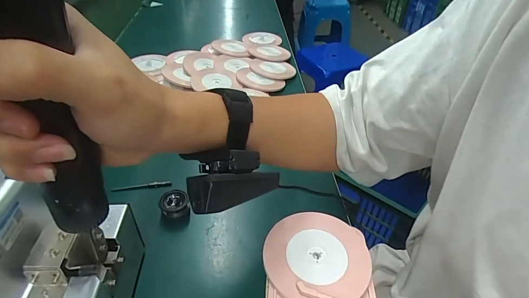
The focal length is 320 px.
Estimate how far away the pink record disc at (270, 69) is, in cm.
69.3
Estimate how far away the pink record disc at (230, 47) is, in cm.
74.9
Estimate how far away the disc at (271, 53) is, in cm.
75.9
